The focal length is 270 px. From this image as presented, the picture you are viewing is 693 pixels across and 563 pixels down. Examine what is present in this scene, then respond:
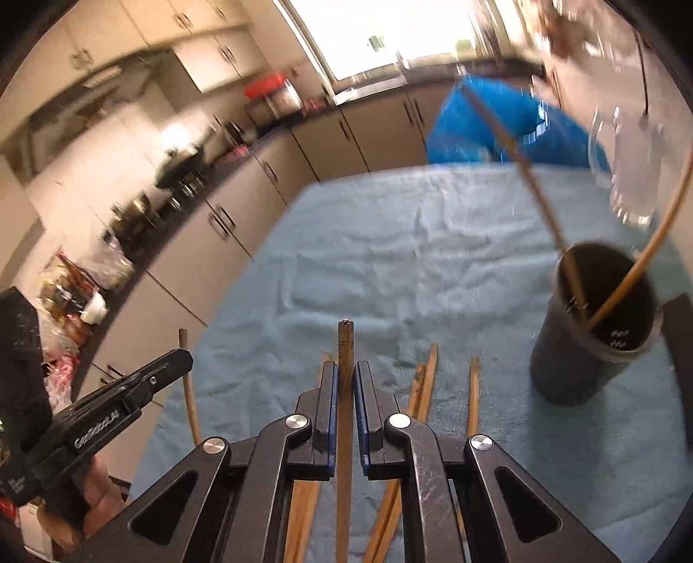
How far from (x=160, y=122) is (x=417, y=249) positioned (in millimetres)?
1786

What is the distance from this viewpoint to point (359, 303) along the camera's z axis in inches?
11.69

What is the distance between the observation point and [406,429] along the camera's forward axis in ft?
0.239

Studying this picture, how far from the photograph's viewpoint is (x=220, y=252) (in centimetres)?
105.7

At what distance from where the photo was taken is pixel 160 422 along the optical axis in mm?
298

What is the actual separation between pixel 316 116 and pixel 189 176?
0.765m

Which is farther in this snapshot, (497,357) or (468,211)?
(468,211)

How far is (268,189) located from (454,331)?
1297mm

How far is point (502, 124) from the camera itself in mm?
478

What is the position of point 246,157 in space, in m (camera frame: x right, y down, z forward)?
(-0.467, -0.703, 1.116)

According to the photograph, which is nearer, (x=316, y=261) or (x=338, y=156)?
(x=316, y=261)

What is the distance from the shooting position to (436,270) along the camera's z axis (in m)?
0.282

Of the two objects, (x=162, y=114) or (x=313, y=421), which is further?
(x=162, y=114)

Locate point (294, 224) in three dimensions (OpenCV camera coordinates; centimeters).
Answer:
(-8.9, -14.3, 48.3)

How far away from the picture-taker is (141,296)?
2.476ft

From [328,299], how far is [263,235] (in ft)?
3.534

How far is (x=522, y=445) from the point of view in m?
0.143
